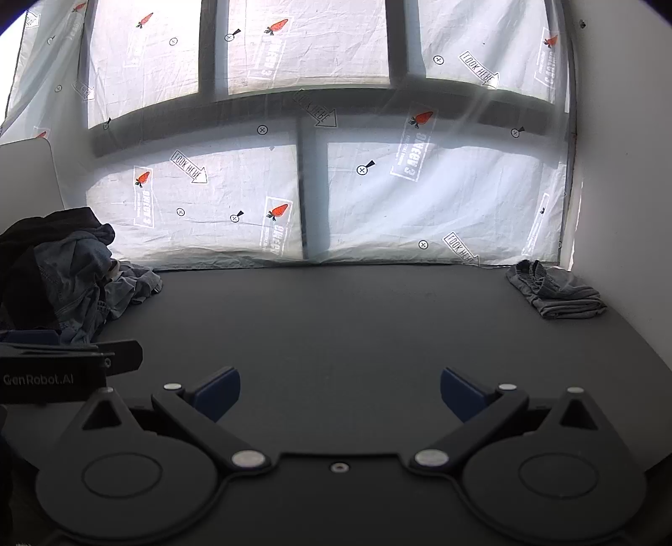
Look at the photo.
The camera is separated from the point at (x=425, y=157) by 79 cm.
The camera is separated from the point at (x=531, y=359) by 52 cm.
The camera is separated from the point at (x=509, y=302) by 72 cm.
The camera is separated from the point at (x=438, y=447) by 6 cm.
